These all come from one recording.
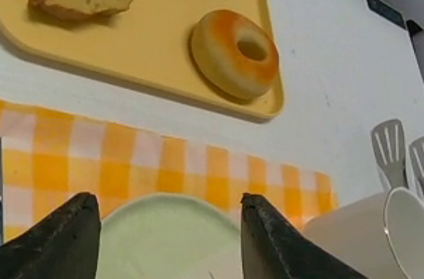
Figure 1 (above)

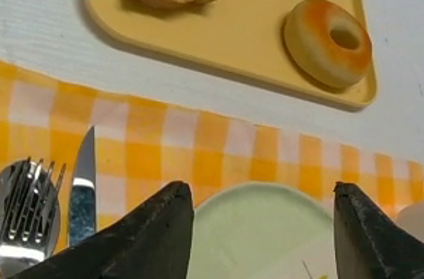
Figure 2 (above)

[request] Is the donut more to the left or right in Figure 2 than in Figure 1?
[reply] right
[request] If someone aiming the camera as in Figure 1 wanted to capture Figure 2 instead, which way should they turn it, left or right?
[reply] left
